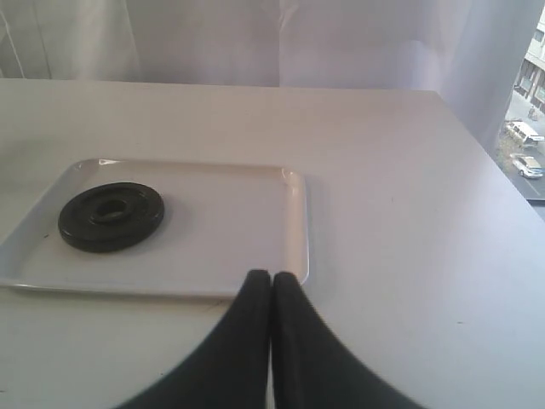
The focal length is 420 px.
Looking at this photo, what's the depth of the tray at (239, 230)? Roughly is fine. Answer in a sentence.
The range from the camera to the tray at (239, 230) is 35 centimetres.
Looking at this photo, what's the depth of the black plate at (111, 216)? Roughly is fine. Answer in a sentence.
The range from the camera to the black plate at (111, 216) is 34 centimetres.
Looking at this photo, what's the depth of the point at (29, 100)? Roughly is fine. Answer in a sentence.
The range from the camera to the point at (29, 100) is 59 centimetres.
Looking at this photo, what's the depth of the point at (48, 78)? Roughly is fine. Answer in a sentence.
The range from the camera to the point at (48, 78) is 70 centimetres.
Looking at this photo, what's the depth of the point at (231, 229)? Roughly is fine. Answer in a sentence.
The range from the camera to the point at (231, 229) is 35 centimetres.
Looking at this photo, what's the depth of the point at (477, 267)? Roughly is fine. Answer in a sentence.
The range from the camera to the point at (477, 267) is 31 centimetres.
